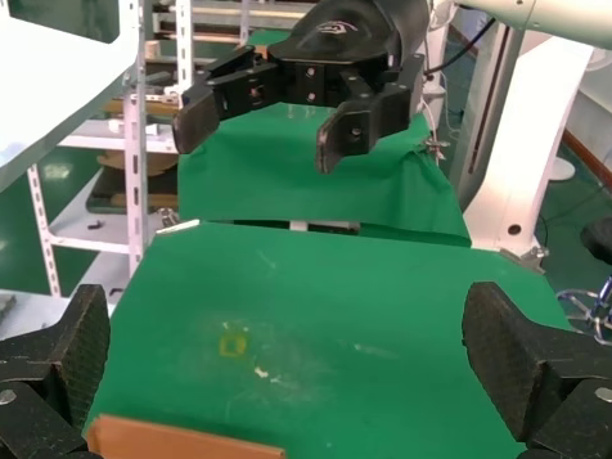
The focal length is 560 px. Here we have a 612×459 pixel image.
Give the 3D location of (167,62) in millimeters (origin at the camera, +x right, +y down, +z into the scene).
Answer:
(-446, -534, 1786)

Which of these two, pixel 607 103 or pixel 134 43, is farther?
pixel 607 103

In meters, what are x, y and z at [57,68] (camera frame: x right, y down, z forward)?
(-0.267, -0.172, 0.583)

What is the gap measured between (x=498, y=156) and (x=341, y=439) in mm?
1472

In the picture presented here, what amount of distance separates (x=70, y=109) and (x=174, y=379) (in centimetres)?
30.1

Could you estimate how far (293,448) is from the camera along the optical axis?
21.36 inches

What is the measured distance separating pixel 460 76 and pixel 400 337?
3854 millimetres

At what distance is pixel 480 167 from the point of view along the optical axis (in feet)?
6.15

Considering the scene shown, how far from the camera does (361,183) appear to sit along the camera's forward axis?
4.309ft

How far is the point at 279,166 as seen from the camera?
129.0cm

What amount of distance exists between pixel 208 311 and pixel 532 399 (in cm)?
60.4

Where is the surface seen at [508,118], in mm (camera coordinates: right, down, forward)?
(605, -332, 1791)

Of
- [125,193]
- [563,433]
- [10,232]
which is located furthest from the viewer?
[10,232]

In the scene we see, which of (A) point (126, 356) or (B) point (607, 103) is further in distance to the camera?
(B) point (607, 103)

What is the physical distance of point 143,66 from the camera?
0.68 meters

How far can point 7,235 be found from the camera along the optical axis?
2.23 meters

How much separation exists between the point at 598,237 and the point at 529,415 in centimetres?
186.5

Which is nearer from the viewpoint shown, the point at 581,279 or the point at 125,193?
the point at 125,193

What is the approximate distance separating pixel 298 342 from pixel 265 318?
0.06m

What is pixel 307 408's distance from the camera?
0.59m

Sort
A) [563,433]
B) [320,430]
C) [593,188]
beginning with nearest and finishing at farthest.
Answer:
[563,433] < [320,430] < [593,188]

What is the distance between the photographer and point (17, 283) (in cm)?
198.4

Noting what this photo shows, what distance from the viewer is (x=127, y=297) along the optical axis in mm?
707
